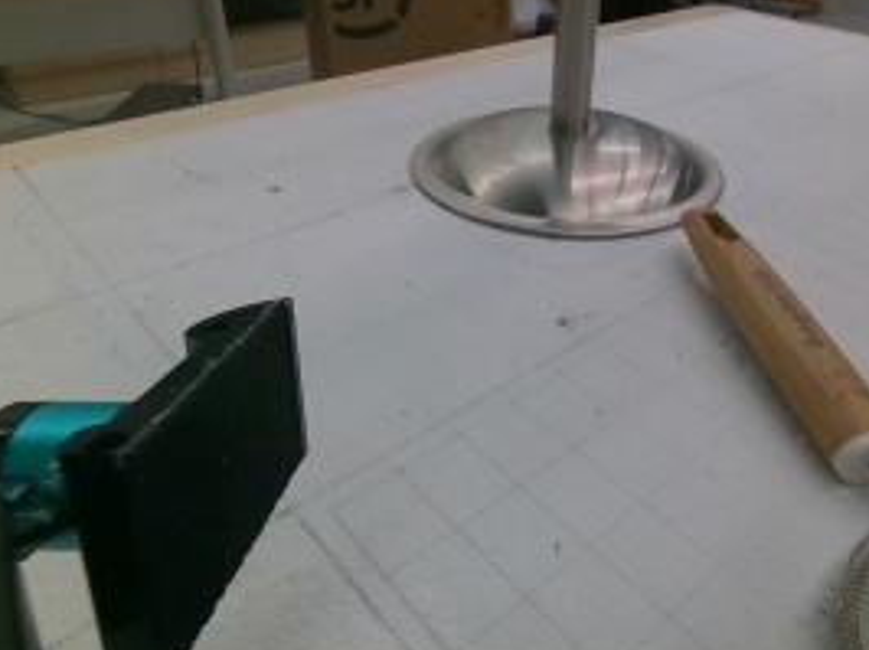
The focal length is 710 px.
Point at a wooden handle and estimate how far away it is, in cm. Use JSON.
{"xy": [837, 406], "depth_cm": 18.6}
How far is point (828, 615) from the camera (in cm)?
15.4
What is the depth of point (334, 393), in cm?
20.8
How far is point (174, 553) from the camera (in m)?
0.068
